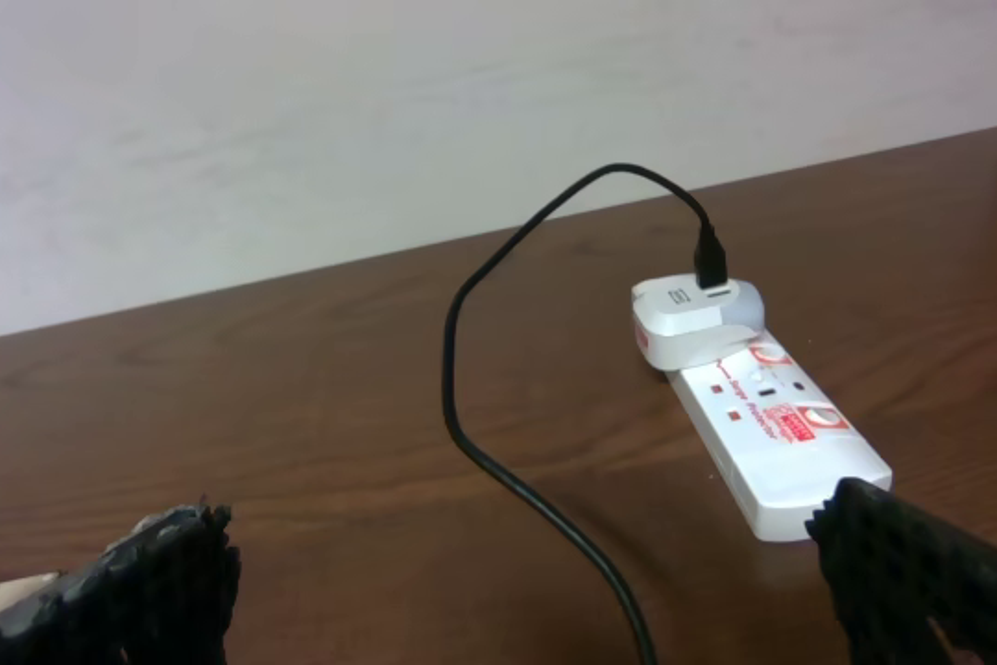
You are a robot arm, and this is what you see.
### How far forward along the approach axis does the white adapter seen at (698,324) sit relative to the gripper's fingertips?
about 0.225 m

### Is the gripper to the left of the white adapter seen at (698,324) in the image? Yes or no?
yes

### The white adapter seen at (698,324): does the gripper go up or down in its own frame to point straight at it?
down

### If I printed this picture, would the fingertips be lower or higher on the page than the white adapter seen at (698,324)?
lower

